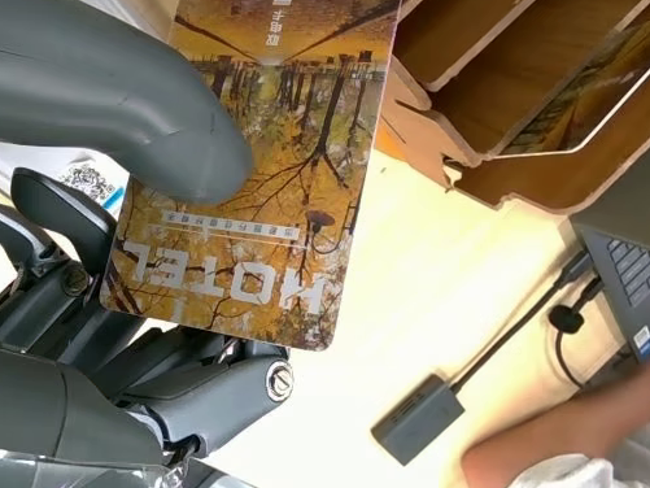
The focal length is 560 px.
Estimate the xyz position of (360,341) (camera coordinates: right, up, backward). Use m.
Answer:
(0.021, -0.063, -0.367)

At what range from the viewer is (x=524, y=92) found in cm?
19.4

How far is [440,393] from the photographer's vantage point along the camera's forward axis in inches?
16.07

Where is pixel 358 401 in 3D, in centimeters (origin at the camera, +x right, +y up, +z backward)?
(2.2, -10.9, -39.0)

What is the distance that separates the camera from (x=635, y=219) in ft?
1.16

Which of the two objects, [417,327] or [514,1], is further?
[417,327]

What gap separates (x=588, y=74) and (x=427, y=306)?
0.720 feet

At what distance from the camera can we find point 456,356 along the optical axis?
1.381 ft

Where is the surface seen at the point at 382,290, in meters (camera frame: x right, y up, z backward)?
(0.034, -0.029, -0.357)

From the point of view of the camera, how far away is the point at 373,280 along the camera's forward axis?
13.77 inches

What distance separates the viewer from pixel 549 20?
0.669 feet

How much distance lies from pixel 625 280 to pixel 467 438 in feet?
0.56

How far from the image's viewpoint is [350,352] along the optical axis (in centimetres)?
36.6

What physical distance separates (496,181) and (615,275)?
0.885ft

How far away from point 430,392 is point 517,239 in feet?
0.40

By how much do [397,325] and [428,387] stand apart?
0.219 feet

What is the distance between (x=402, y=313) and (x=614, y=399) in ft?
0.92

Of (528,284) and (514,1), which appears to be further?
(528,284)

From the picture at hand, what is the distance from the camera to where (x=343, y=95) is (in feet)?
0.43

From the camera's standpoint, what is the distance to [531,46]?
20.3cm
